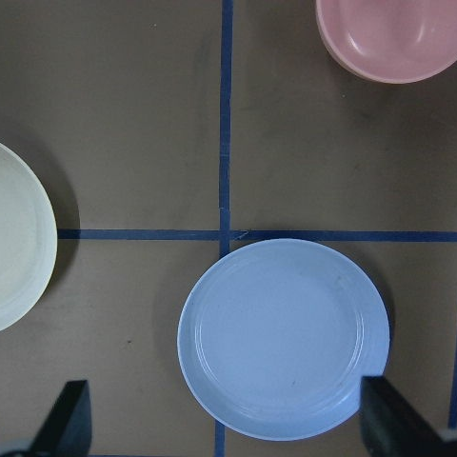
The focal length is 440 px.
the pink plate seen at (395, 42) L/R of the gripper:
Right.
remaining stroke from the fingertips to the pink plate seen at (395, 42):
26.0 cm.
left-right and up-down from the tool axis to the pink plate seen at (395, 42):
17.2 cm right, then 19.7 cm up.
